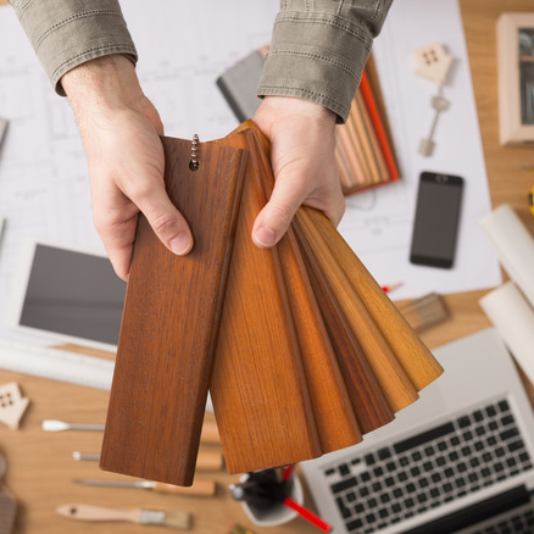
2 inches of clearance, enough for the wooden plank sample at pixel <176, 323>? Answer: no
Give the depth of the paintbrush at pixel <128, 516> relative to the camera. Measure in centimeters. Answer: 79.2 centimeters
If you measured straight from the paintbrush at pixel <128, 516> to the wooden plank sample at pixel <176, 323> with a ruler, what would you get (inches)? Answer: 14.0 inches
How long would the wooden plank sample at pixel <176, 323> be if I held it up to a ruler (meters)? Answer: 0.242 meters
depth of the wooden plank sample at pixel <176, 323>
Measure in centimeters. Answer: 52.6 centimeters
